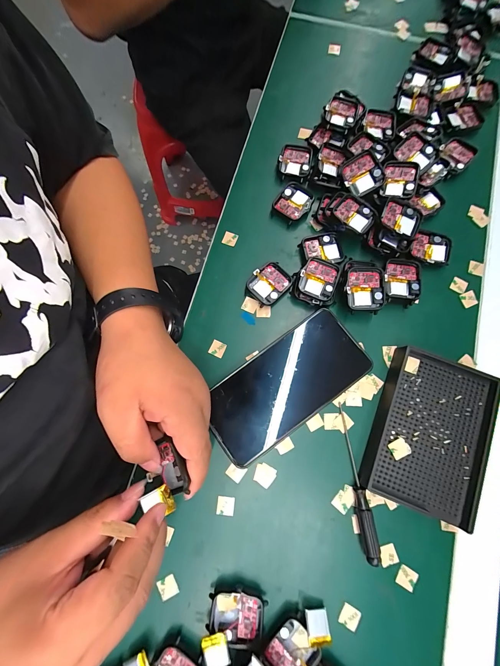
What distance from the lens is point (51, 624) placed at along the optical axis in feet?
0.437

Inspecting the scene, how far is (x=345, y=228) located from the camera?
27.7 cm

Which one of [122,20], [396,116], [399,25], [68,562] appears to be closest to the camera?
[68,562]

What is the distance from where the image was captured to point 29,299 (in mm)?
178

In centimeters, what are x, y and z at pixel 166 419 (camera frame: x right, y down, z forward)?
(-6.0, 6.3, 19.4)

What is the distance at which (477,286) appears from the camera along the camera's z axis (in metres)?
0.290

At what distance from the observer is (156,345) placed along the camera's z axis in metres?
0.218

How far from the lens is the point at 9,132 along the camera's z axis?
0.161m

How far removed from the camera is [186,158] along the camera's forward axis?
1.108 meters

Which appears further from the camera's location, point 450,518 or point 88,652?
point 450,518

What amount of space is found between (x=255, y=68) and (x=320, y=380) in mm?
807

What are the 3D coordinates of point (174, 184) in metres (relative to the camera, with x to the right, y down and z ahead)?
(-0.323, -0.635, 1.143)

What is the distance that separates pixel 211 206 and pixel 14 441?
93.0 centimetres

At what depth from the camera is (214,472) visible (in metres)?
0.252

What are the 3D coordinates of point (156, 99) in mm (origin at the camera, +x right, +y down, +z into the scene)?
(-213, -534, 609)

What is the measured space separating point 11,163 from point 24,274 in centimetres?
6.6

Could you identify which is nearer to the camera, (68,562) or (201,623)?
(68,562)

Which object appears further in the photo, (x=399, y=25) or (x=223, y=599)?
(x=399, y=25)

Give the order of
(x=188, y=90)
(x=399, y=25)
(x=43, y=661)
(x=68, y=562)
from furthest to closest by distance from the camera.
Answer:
(x=188, y=90) > (x=399, y=25) > (x=68, y=562) > (x=43, y=661)

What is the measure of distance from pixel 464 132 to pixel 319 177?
0.190 meters

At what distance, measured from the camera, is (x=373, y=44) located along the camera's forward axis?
1.230 ft

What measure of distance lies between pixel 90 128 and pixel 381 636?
53.2 cm

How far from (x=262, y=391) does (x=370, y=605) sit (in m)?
0.203
